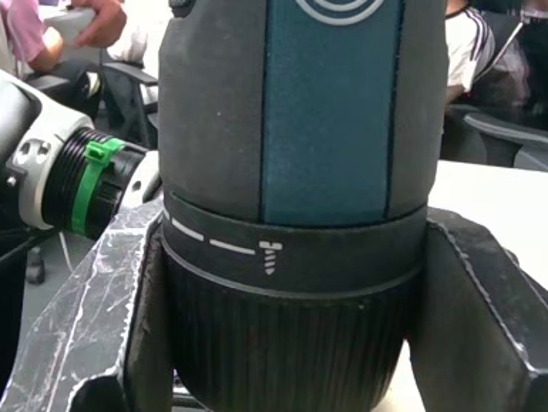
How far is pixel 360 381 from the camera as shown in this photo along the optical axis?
83 mm

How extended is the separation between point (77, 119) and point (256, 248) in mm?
236

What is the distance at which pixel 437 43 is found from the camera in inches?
2.67

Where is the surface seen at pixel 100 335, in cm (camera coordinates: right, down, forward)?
(-1.9, 1.4, 6.2)

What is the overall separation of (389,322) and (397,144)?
0.026 meters

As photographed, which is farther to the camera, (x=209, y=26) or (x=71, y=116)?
(x=71, y=116)

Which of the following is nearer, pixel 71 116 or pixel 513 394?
pixel 513 394

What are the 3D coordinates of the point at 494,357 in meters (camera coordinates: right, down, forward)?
(0.024, 0.016, 0.065)

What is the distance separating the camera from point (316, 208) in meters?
0.068

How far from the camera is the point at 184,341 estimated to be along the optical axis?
8.3cm

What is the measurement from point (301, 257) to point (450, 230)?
2.3 cm

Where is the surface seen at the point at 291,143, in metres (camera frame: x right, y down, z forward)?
(0.002, -0.007, 0.066)

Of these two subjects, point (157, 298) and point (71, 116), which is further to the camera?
point (71, 116)

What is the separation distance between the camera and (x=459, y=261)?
0.073 metres

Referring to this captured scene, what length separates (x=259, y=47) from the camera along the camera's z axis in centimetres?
6.3

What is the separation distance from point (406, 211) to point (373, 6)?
0.026m

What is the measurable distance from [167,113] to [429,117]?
3.3cm

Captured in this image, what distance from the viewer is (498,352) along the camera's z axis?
6.4 cm

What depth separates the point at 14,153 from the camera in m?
0.267

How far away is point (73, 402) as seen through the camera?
5.7 centimetres

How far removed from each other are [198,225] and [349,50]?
2.8 cm
